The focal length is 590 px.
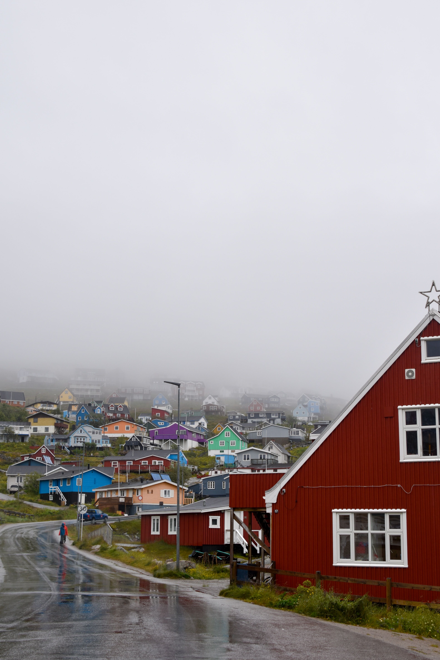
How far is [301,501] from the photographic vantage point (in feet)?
70.3

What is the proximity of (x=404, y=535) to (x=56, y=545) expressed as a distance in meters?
39.1

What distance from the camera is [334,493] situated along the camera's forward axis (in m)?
20.8

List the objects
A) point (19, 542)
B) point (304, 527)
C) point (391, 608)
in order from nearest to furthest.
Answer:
1. point (391, 608)
2. point (304, 527)
3. point (19, 542)

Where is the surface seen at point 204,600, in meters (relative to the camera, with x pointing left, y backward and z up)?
(0.53, -20.42, -9.35)

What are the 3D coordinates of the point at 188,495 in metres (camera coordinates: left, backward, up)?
(4.17, -78.73, -22.15)

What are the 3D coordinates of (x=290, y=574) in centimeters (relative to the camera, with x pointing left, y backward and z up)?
(-238, -1983, -824)

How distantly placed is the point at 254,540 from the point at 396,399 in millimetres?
8212

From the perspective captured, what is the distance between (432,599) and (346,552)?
3.05 m

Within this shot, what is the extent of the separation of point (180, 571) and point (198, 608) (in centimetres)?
1547

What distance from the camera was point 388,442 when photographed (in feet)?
66.5

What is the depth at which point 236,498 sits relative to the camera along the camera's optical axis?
24.0 m

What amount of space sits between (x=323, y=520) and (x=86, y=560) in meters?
24.6

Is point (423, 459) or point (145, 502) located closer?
point (423, 459)

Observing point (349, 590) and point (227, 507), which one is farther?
point (227, 507)

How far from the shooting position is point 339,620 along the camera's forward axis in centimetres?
1568

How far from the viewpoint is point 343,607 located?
15919mm

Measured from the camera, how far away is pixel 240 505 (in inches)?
944

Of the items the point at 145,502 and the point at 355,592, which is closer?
the point at 355,592

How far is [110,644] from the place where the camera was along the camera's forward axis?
11.5 metres

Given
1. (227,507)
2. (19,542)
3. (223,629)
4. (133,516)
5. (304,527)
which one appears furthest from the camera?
(133,516)

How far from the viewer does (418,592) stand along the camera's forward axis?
1851 centimetres

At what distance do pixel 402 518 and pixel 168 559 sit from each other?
26223 millimetres
